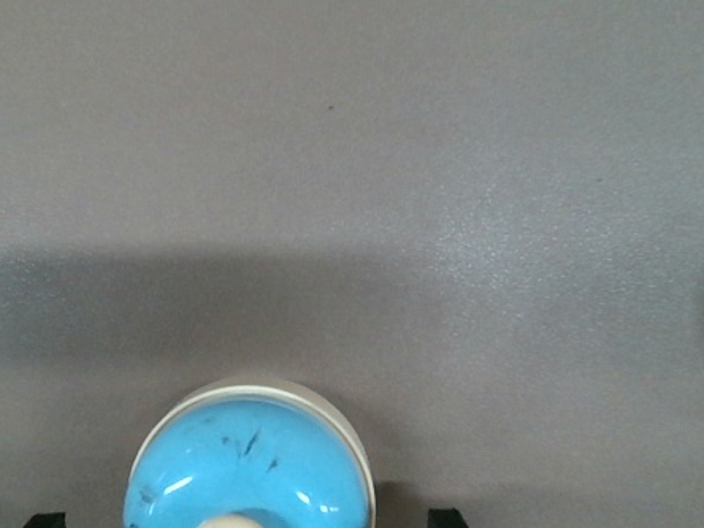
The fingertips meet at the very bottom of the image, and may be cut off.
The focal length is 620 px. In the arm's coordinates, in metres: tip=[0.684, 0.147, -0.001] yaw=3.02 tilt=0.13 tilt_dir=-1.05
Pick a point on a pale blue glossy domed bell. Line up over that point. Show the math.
Pale blue glossy domed bell: pixel (249, 514)
Spot straight below the gripper: (247, 522)
Offset right in the picture ≈ 0.005 m
Offset up in the picture ≈ 0.015 m
Picture right, in the arm's axes = (cos(yaw), sin(yaw)) = (cos(3.02), sin(3.02)) = (-0.993, 0.121)
Picture up, in the arm's axes = (-sin(yaw), cos(yaw)) = (-0.121, -0.993)
Move = offset right · picture right + offset up · picture up = 0.005 · (-0.993, 0.121) + 0.015 · (-0.121, -0.993) = (-0.007, -0.014) m
Goal = tip + move = (0.684, 0.147) + (-0.007, -0.014) = (0.677, 0.133) m
Length of the move = √((-0.007)² + (-0.014)²) = 0.016 m
Lined up already (within 0.02 m)? 0.016 < 0.02, so yes
